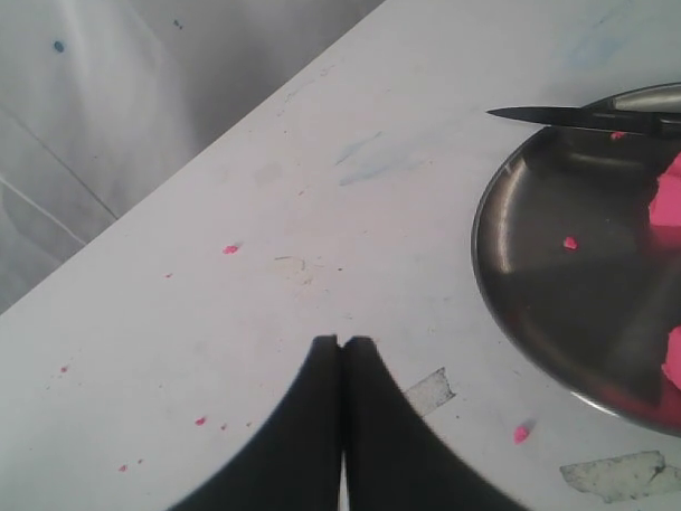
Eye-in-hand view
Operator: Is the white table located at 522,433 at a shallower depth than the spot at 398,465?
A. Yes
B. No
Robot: B
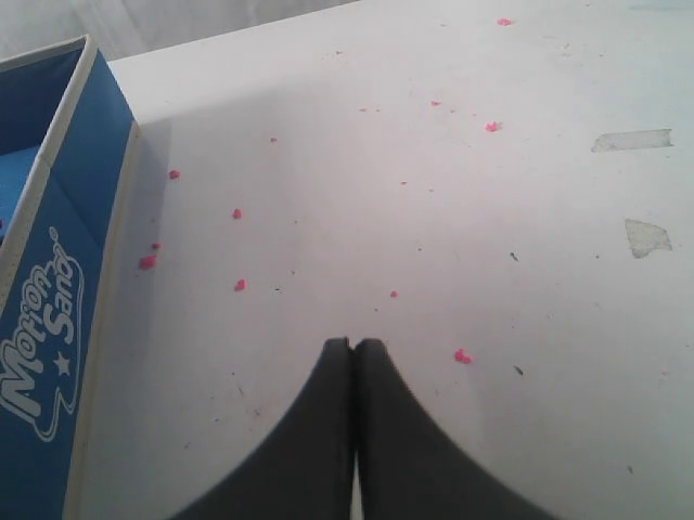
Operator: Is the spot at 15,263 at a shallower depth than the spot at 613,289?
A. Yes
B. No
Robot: A
